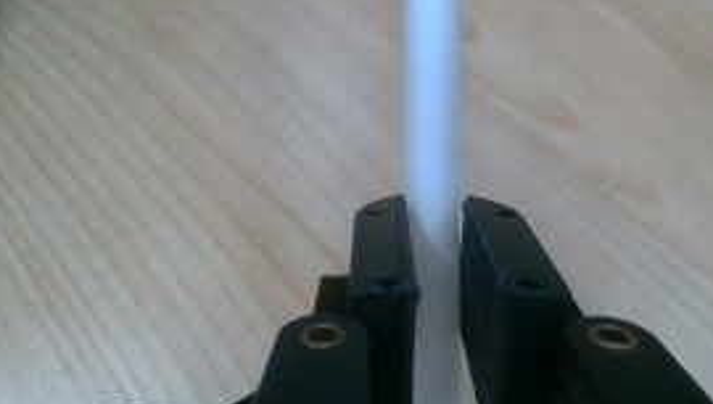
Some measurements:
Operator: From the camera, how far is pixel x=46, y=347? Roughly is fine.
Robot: From the lens, pixel x=46, y=347 is about 17 cm away.
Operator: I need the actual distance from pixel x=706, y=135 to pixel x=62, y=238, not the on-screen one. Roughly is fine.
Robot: From pixel x=706, y=135 to pixel x=62, y=238 it is 22 cm.
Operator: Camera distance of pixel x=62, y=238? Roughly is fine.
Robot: The picture puts pixel x=62, y=238 at a depth of 18 cm.
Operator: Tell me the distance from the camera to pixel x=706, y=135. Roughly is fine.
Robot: The picture puts pixel x=706, y=135 at a depth of 20 cm.
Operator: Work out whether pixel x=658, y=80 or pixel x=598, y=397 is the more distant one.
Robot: Of pixel x=658, y=80 and pixel x=598, y=397, the one sitting further away is pixel x=658, y=80.
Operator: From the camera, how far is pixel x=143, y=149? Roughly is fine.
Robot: In camera coordinates, pixel x=143, y=149 has a depth of 19 cm.
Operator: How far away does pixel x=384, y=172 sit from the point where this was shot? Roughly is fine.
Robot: The estimated depth of pixel x=384, y=172 from the camera is 19 cm.
